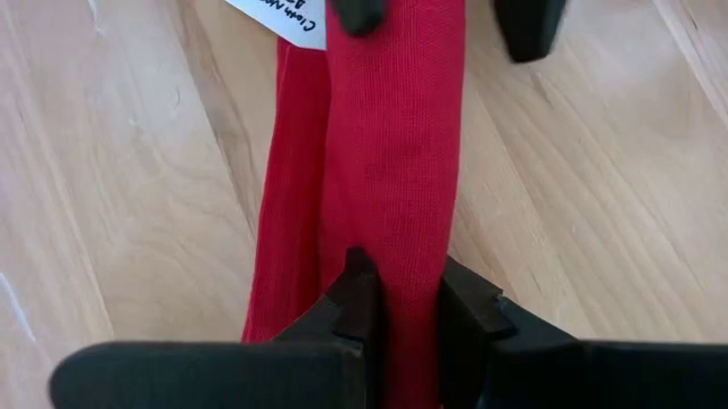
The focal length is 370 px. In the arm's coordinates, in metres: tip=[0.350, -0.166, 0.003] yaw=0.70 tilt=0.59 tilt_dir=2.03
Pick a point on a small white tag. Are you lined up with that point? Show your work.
Small white tag: pixel (279, 18)
Where the gripper would land: (401, 272)
Error right in the image ≈ -0.041 m
Error up in the image ≈ 0.093 m
Image right, in the arm's axes = (cos(yaw), sin(yaw)) = (cos(0.70), sin(0.70)) = (0.765, 0.644)
Image up, in the arm's axes = (-sin(yaw), cos(yaw)) = (-0.644, 0.765)
Move = error right × image right + error up × image up = -0.041 × (0.765, 0.644) + 0.093 × (-0.644, 0.765) = (-0.091, 0.045) m
Goal = tip + move = (0.350, -0.166) + (-0.091, 0.045) = (0.259, -0.121) m
Length of the move = √((-0.091)² + 0.045²) = 0.102 m
Lined up (within 0.02 m)? 0.102 ≥ 0.02, so no
